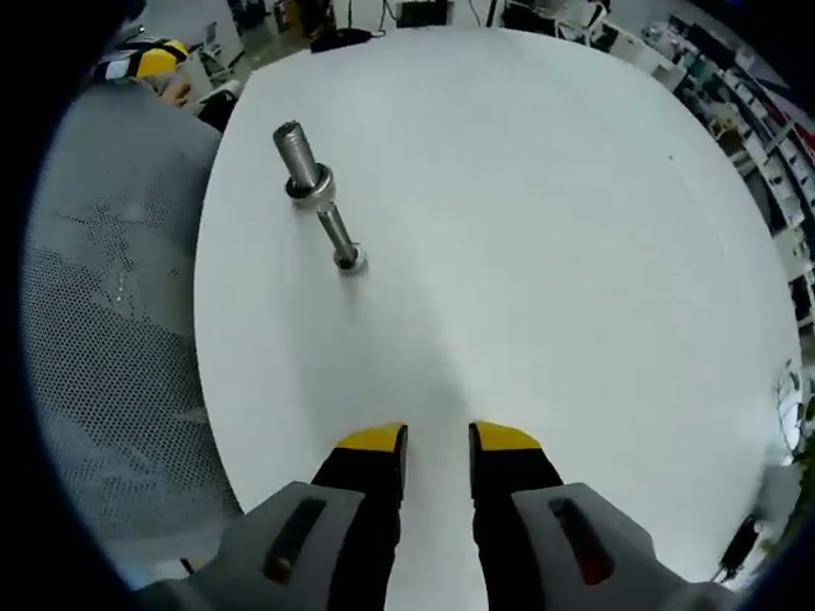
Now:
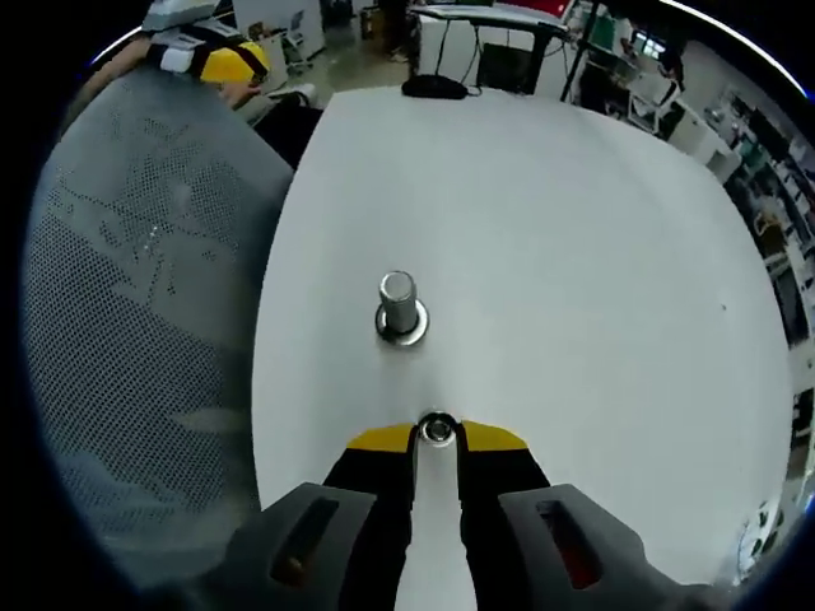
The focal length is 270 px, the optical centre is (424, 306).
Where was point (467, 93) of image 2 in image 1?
[372, 36]
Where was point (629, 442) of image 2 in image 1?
[600, 263]
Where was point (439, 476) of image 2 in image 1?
[371, 314]
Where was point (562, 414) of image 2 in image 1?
[498, 230]
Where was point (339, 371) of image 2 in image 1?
[262, 242]
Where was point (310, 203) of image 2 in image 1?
[235, 143]
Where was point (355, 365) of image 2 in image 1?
[276, 232]
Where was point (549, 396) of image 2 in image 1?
[476, 215]
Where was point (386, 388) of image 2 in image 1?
[304, 241]
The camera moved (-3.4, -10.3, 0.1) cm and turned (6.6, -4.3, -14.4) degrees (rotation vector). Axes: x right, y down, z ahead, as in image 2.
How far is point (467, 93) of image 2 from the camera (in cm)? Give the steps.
Same point in image 1: (372, 36)
Lens distortion: too large to triangulate
Depth ≈ 37.1 cm
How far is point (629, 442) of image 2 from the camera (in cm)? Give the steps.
Same point in image 1: (600, 263)
Lens distortion: too large to triangulate
Depth ≈ 17.2 cm
